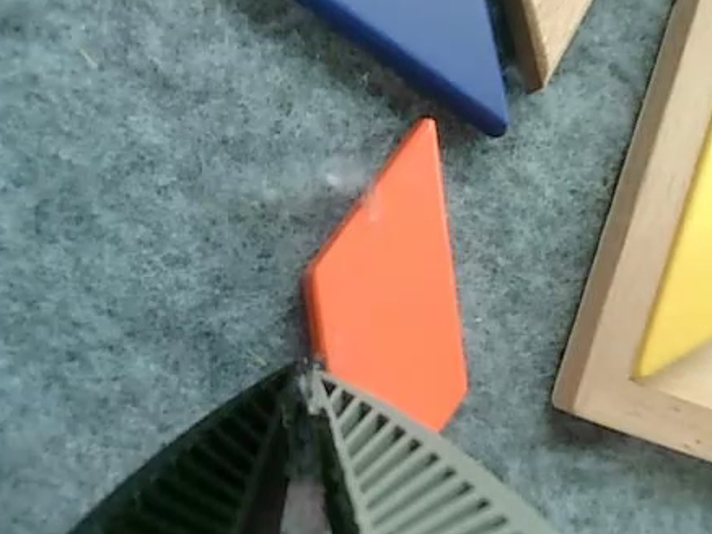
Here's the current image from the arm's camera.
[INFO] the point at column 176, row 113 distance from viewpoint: 121 millimetres
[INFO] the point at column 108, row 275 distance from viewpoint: 119 millimetres
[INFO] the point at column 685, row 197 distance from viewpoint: 137 millimetres
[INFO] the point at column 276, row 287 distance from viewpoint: 126 millimetres
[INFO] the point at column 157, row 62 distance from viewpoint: 120 millimetres
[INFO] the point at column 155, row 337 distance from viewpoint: 121 millimetres
